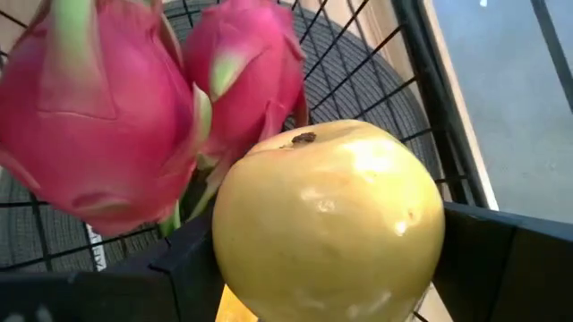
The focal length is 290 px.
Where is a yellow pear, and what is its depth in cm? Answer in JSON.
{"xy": [327, 224], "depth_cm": 6.4}
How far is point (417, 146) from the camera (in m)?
0.279
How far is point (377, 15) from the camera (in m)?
0.301
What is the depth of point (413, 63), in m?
0.290
